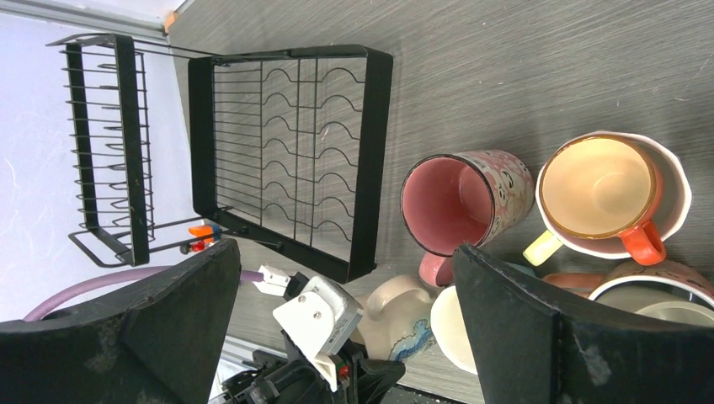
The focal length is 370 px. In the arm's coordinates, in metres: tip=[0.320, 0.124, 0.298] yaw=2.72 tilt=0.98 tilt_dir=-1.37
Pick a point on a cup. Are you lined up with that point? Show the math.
Cup: at (467, 189)
Where the gripper would land, going straight down: (500, 206)
Error right in the image ≈ -0.067 m
Error up in the image ≈ 0.004 m
Image right, in the arm's axes = (cos(yaw), sin(yaw)) = (cos(2.72), sin(2.72)) = (-0.912, 0.409)
Image up, in the arm's axes = (-sin(yaw), cos(yaw)) = (-0.409, -0.912)
Move = error right × image right + error up × image up = -0.067 × (-0.912, 0.409) + 0.004 × (-0.409, -0.912) = (0.059, -0.031) m
New position = tip + move = (0.320, 0.124) + (0.059, -0.031) = (0.379, 0.093) m
Distance to move = √(0.059² + (-0.031)²) = 0.067 m
Lined up (within 0.02 m)? 0.067 ≥ 0.02, so no
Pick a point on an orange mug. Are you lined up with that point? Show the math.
Orange mug: at (601, 177)
Where the gripper would land, going straight down: (500, 206)
Error right in the image ≈ 0.064 m
Error up in the image ≈ 0.025 m
Image right, in the arm's axes = (cos(yaw), sin(yaw)) = (cos(2.72), sin(2.72)) = (-0.912, 0.409)
Image up, in the arm's axes = (-sin(yaw), cos(yaw)) = (-0.409, -0.912)
Move = error right × image right + error up × image up = 0.064 × (-0.912, 0.409) + 0.025 × (-0.409, -0.912) = (-0.069, 0.003) m
New position = tip + move = (0.320, 0.124) + (-0.069, 0.003) = (0.251, 0.127) m
Distance to move = √((-0.069)² + 0.003²) = 0.069 m
Lined up (within 0.02 m)? 0.069 ≥ 0.02, so no
